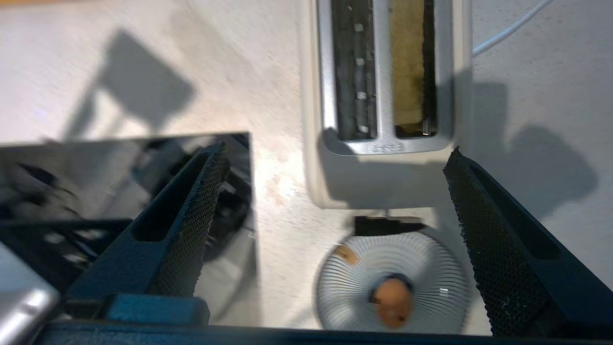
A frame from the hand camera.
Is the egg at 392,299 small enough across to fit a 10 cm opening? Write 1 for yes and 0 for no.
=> 1
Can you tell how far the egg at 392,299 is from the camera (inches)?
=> 14 in
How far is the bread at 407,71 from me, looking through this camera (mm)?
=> 224 mm
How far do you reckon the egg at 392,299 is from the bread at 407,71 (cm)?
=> 27 cm
